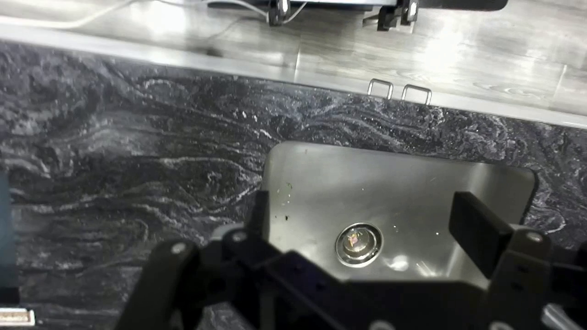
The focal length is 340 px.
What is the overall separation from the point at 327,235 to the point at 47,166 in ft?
1.79

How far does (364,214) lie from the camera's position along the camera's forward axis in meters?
0.77

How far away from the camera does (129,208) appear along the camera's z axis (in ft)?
1.72

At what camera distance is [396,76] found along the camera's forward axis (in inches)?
53.72

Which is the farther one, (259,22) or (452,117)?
(259,22)

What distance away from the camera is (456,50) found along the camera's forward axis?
1.37 meters

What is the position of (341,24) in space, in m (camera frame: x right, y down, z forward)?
(0.173, -0.536, 1.269)

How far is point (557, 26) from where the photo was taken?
4.616 ft

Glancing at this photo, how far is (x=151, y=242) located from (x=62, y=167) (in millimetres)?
171

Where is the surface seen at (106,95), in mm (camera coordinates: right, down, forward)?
(-261, -98, 463)

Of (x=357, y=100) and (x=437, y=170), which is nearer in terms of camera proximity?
(x=357, y=100)

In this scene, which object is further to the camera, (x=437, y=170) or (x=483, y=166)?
(x=437, y=170)

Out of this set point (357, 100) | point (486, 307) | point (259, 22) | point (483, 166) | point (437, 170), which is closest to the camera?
point (486, 307)

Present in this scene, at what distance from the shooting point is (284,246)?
2.492 ft

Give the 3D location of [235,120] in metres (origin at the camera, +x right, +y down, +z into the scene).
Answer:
(-0.090, -0.068, 0.502)

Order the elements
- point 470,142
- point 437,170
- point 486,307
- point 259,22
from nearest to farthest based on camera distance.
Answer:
point 486,307, point 470,142, point 437,170, point 259,22

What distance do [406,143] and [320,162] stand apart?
0.633 feet

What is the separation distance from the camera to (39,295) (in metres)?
0.55

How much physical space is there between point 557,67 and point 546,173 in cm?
115.8

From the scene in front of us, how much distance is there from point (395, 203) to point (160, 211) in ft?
1.66

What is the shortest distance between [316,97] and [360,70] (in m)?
0.90

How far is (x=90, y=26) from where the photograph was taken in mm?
1139

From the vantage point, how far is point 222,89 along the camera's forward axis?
48.4 centimetres
